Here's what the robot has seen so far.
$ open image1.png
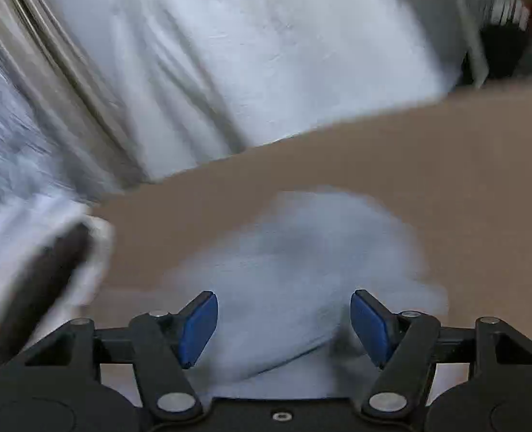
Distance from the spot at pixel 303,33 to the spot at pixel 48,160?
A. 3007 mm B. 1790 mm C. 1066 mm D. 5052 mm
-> C
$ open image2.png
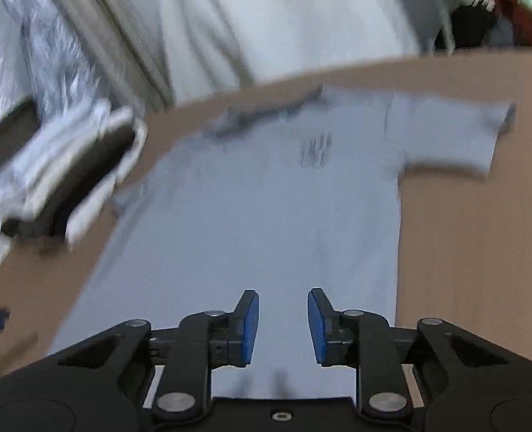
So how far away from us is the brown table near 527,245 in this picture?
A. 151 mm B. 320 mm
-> B
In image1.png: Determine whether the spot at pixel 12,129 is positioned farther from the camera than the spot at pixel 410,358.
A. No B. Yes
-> B
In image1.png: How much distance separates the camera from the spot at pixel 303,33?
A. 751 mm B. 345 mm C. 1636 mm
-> A
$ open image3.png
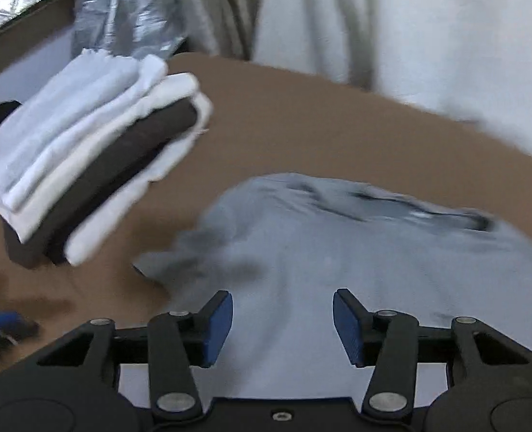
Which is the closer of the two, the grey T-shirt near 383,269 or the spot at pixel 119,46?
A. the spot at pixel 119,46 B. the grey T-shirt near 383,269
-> B
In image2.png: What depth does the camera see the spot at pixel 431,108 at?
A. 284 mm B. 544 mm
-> B
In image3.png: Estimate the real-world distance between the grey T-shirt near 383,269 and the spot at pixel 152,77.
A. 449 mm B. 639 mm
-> A
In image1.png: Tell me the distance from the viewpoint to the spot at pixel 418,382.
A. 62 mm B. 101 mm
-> A
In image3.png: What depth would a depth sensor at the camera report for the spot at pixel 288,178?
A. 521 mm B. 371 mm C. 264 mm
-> A
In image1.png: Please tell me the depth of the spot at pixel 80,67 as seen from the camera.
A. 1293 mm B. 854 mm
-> A
